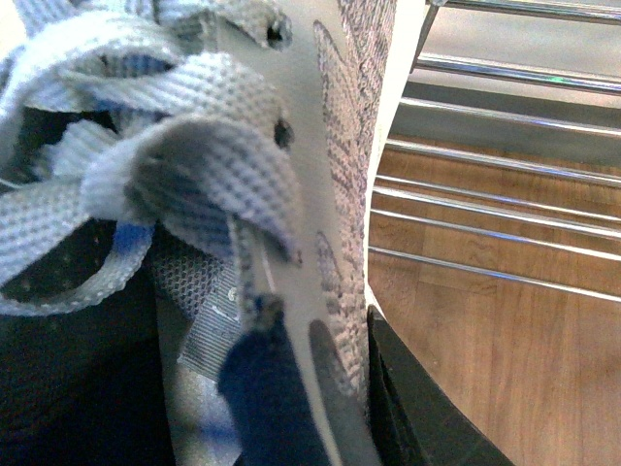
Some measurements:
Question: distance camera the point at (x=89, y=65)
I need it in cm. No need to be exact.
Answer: 6 cm

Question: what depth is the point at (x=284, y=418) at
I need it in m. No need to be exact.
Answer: 0.06 m

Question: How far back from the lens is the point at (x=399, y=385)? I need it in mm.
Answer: 70 mm

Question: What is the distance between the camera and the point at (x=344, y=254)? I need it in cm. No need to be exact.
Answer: 8 cm

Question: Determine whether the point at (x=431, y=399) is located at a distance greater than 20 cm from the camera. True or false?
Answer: false

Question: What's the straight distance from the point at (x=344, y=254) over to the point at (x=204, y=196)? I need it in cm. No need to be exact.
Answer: 3 cm

